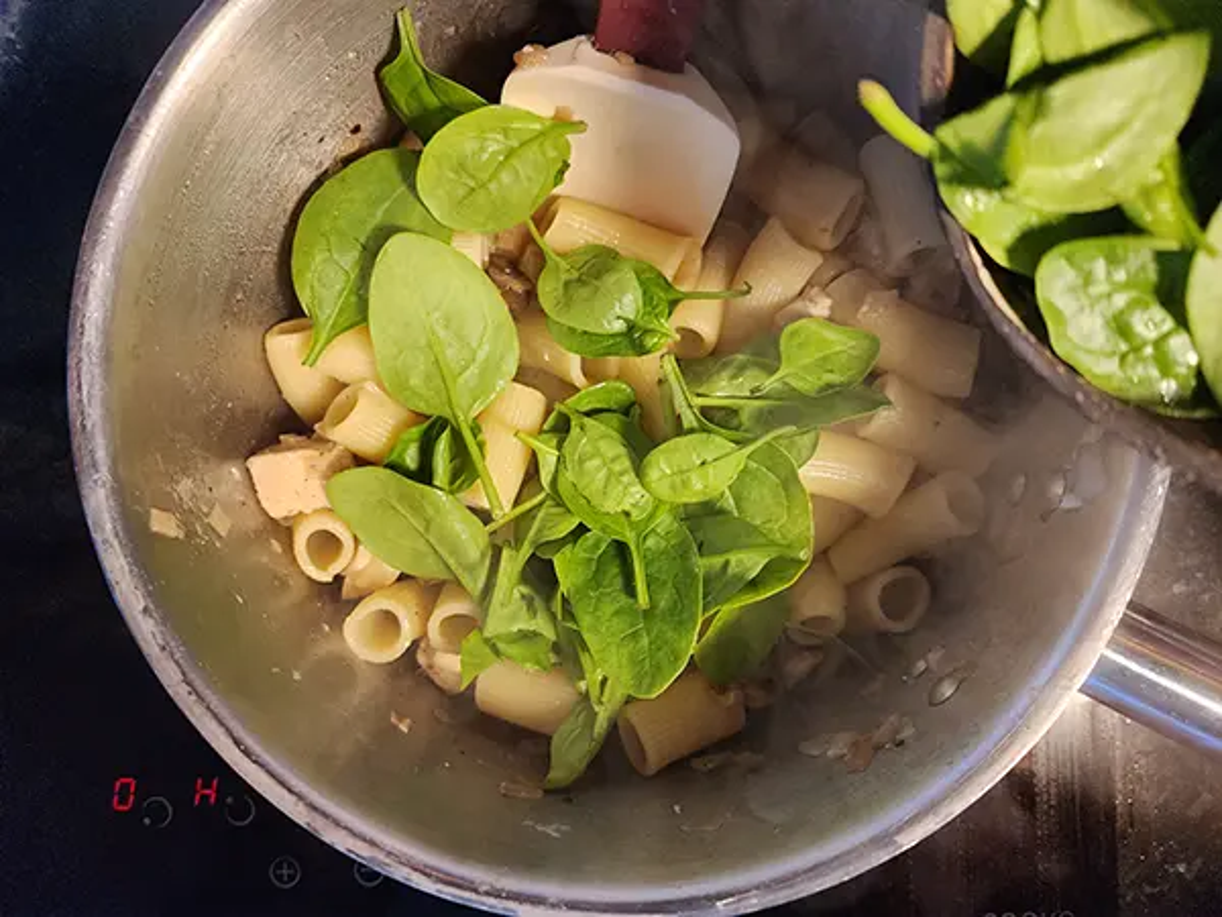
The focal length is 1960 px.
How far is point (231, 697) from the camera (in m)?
0.39
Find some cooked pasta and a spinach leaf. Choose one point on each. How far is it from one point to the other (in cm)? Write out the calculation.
Cooked pasta: pixel (911, 526), depth ≈ 43.0 cm
Spinach leaf: pixel (440, 337), depth ≈ 40.8 cm
Offset across the image ≈ 10.9 cm
Depth offset = 43.0 - 40.8 = 2.2 cm
Total distance = √(offset across the image² + depth offset²) = √(10.9² + 2.2²) = 11.1 cm
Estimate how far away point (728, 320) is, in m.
0.45
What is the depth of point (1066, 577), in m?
0.39
